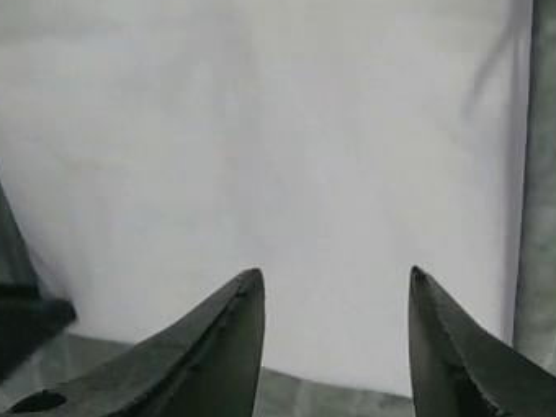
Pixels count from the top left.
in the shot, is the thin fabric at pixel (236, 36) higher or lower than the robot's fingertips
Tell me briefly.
The thin fabric at pixel (236, 36) is higher in the shot.
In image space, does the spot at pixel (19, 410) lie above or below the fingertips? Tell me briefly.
The spot at pixel (19, 410) appears below the fingertips in the image.
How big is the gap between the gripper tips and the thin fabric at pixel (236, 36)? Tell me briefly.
My estimate: 11.4 cm.
